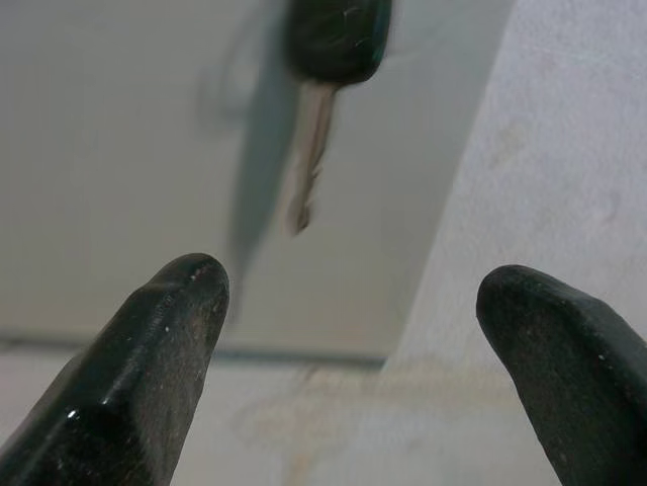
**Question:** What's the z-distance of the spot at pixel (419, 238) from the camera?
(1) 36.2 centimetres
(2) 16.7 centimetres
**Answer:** 2

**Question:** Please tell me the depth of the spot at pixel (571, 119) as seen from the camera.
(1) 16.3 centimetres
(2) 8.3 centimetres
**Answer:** 1

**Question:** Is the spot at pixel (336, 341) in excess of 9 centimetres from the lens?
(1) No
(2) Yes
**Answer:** 2

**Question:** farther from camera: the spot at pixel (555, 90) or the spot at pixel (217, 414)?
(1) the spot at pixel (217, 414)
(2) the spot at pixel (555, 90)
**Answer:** 1

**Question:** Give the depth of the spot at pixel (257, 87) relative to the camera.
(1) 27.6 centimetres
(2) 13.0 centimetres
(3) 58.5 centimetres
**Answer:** 2

